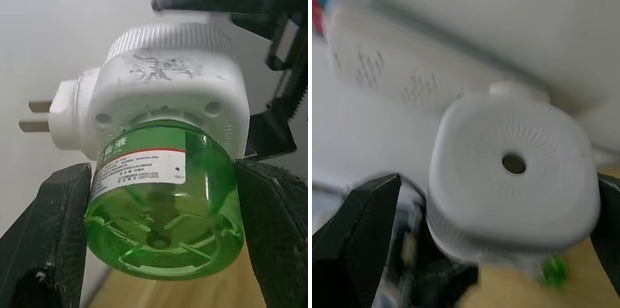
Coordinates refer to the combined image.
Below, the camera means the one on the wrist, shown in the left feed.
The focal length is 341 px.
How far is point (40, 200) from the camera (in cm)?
7.5
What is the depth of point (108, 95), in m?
0.097
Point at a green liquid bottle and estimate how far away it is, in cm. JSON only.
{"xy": [163, 201], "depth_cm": 7.8}
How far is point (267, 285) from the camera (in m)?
0.073
